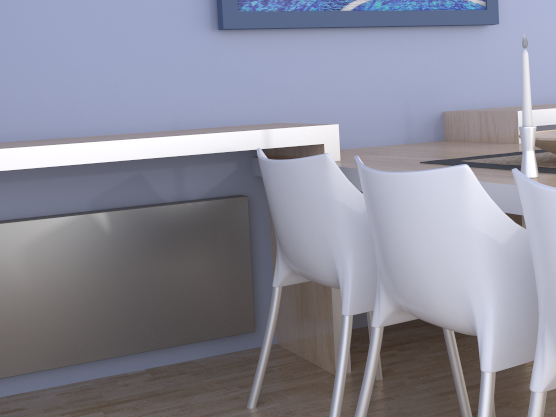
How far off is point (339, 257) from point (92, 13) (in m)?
1.30

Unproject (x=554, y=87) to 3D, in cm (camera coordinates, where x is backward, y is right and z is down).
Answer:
(-392, 124, -54)

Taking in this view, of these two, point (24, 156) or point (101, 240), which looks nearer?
point (24, 156)

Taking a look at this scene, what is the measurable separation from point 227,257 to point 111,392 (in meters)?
0.61

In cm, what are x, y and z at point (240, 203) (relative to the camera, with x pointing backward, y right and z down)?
(-322, -14, -2)

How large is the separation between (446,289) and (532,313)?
182mm

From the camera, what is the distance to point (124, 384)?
306cm

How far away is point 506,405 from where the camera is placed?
2.66 metres

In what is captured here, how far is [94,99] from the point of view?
3.04 meters

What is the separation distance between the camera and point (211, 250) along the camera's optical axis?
10.5 feet

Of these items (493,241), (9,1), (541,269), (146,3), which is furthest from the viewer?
(146,3)

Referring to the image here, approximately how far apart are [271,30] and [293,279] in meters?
1.05

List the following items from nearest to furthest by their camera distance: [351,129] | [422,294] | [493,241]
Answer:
[493,241], [422,294], [351,129]

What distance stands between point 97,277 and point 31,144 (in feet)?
1.89

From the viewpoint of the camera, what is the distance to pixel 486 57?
3.75 meters

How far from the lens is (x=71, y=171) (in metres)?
3.03

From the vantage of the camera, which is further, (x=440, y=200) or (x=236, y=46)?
(x=236, y=46)

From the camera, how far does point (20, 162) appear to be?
2.50 meters

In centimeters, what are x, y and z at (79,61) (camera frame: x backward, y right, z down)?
(-300, -68, -50)

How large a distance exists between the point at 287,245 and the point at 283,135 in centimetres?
46

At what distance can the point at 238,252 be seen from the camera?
324 centimetres

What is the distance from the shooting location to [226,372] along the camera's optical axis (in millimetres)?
3120

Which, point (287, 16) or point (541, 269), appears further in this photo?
point (287, 16)
